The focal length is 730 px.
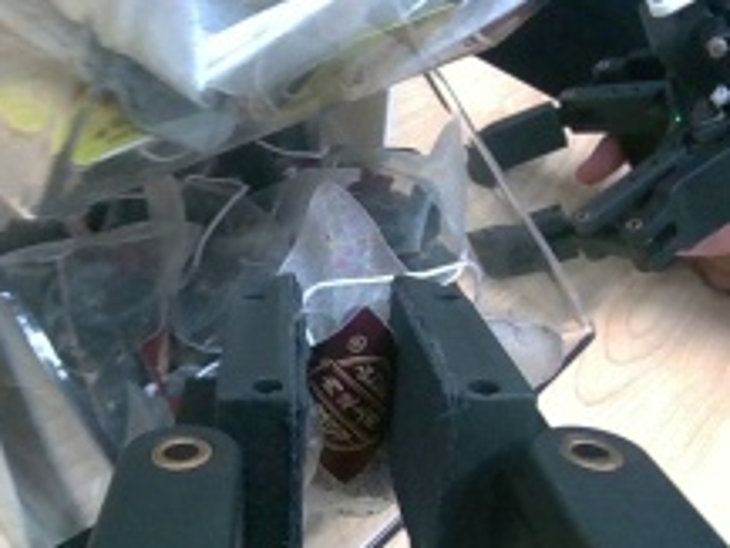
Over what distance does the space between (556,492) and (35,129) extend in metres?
0.095

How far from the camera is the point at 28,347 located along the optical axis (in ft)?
0.417

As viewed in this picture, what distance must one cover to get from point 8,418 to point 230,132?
82mm

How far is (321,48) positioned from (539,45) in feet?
1.367

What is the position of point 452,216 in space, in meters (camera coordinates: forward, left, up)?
(0.198, -0.022, 0.015)

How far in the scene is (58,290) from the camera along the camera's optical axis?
14.7 cm

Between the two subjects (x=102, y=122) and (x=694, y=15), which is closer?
(x=102, y=122)

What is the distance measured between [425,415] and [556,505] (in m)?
0.021

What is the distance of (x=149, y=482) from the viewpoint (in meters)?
0.065

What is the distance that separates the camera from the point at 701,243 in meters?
0.307

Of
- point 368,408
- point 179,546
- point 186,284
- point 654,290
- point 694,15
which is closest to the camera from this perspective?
point 179,546

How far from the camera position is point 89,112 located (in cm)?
11.6

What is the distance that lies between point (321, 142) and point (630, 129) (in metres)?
0.195

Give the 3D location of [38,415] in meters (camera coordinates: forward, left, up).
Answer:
(0.138, 0.065, -0.028)

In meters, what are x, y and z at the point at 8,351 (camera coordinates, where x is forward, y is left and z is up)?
(0.134, 0.069, -0.015)

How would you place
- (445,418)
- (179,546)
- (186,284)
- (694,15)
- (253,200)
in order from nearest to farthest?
(179,546)
(445,418)
(186,284)
(253,200)
(694,15)

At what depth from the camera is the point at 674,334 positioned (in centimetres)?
32.9

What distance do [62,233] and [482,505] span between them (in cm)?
11.5

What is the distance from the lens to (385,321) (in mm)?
107

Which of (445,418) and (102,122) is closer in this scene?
(445,418)

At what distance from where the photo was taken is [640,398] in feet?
0.974

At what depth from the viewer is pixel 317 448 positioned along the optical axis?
0.104 meters

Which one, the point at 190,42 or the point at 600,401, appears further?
the point at 600,401
